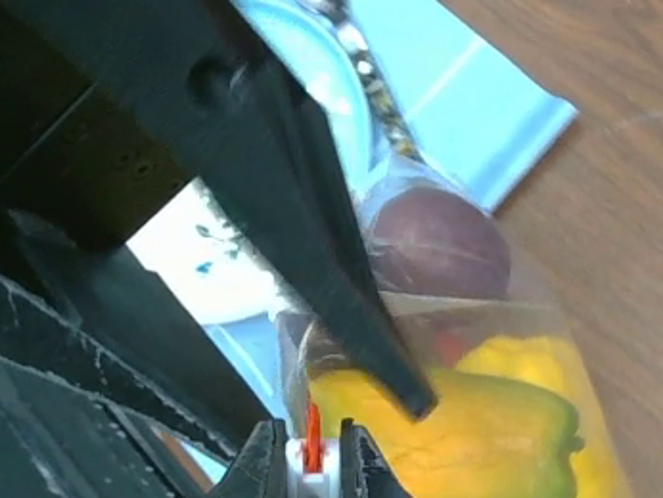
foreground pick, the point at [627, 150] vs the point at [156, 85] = point at [156, 85]
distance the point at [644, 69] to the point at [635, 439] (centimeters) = 19.9
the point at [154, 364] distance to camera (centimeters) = 14.2
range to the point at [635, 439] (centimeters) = 39.0
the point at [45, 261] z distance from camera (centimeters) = 13.6
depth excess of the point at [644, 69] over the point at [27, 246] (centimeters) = 28.5
